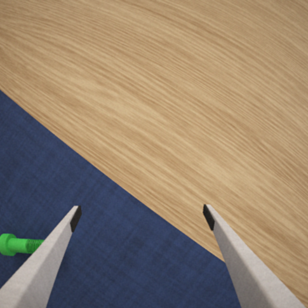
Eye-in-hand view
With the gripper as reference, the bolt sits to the left.
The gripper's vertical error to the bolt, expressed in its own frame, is 43 millimetres down.
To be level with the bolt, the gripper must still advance 13 millimetres.
